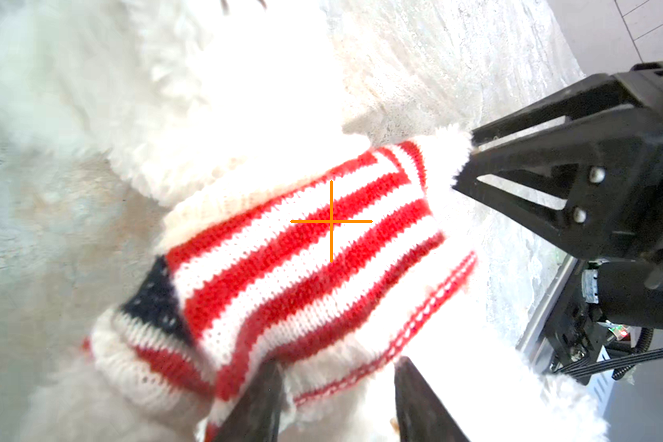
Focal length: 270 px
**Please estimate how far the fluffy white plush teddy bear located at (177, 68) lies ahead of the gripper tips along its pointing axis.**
2.9 cm

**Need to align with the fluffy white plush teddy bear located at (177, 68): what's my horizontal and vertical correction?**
4.7 cm left, 9.0 cm up

